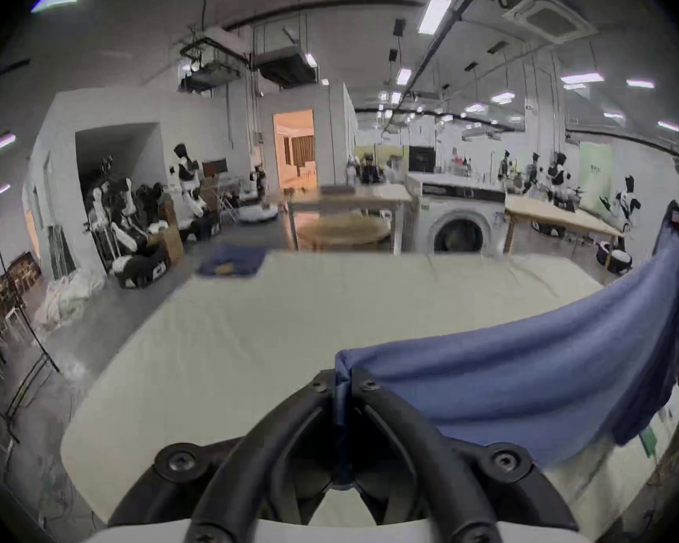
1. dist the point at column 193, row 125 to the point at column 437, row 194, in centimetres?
530.6 cm
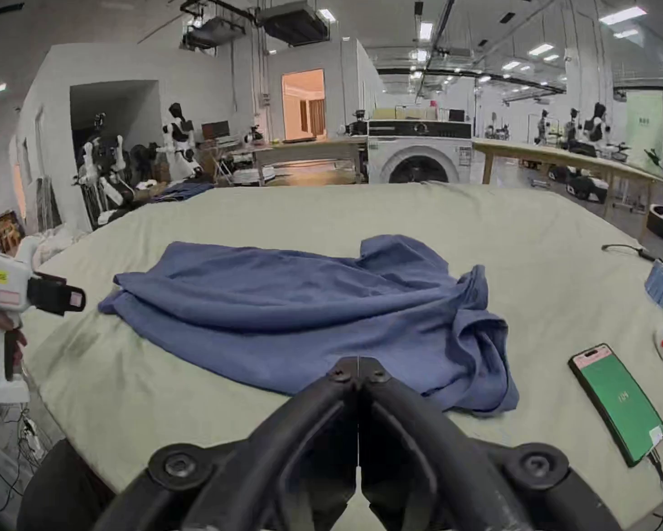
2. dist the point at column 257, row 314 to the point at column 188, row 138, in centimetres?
410.0 cm
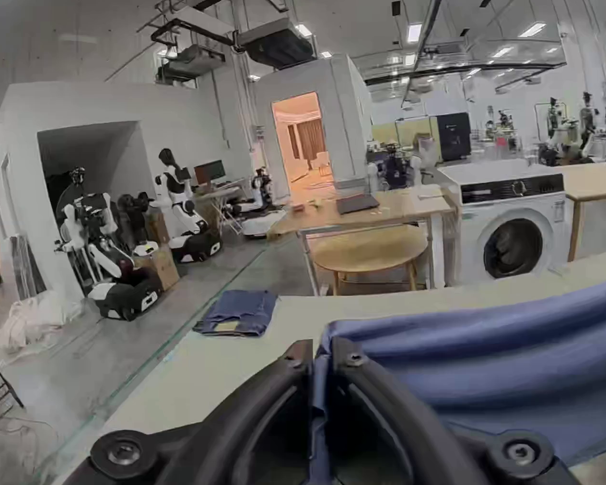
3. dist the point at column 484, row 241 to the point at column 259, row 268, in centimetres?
219.1 cm
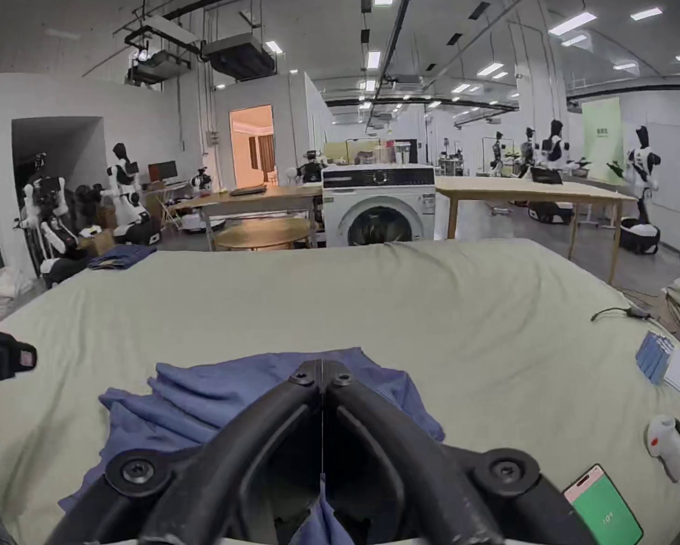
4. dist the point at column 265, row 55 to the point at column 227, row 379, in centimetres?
633.0 cm
